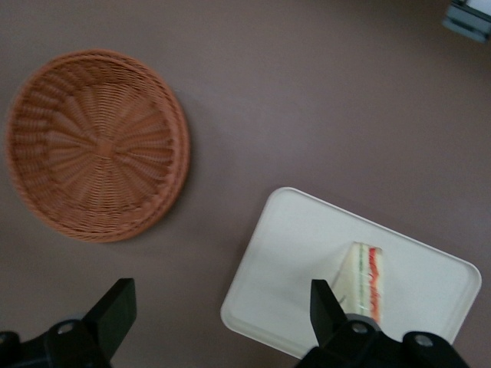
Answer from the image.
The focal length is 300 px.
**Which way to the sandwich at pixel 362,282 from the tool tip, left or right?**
right

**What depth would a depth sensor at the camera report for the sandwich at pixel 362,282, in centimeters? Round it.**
45 centimeters

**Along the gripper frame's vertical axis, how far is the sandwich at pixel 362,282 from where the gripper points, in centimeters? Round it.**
down by 14 centimeters

